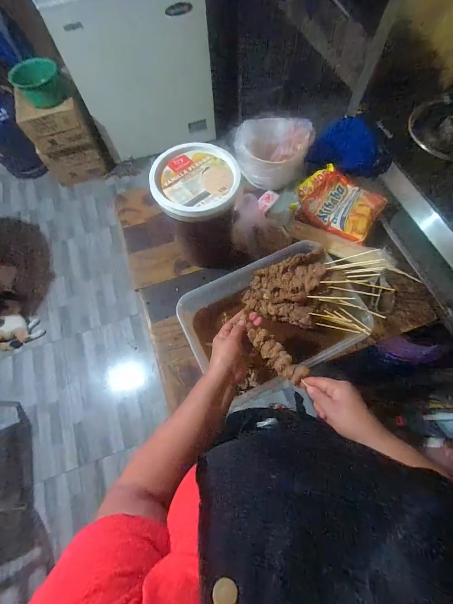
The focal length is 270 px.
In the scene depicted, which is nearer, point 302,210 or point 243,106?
point 302,210

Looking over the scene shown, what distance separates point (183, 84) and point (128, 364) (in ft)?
5.254

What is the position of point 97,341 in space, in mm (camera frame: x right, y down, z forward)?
(-653, 201, 1384)

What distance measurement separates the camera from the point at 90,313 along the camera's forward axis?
142.7 cm

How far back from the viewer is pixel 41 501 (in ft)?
3.701

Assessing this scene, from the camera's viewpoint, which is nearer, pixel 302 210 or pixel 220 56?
pixel 302 210

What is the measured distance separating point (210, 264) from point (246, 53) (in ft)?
4.889

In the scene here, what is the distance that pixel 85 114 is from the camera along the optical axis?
5.053 feet

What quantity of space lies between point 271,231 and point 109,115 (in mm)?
1488

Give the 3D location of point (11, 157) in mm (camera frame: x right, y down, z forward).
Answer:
(-1424, -959, 1808)

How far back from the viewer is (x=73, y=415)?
1273 millimetres

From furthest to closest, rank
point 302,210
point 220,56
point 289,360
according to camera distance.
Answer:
point 220,56 > point 302,210 > point 289,360

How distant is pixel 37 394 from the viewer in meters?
1.317

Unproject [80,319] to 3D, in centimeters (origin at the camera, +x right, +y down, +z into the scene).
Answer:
(-75.9, 9.0, 142.3)

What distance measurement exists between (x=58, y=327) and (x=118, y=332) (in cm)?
32.1

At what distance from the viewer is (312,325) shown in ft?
1.972

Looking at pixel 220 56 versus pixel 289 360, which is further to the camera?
pixel 220 56

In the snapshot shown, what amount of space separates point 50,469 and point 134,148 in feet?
5.973

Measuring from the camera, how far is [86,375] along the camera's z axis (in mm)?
1331

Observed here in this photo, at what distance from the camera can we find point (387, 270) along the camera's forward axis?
0.673 metres

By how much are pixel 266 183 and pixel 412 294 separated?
1.551 feet

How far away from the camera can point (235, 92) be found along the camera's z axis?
1649mm

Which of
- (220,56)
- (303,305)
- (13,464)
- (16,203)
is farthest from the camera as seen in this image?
(16,203)
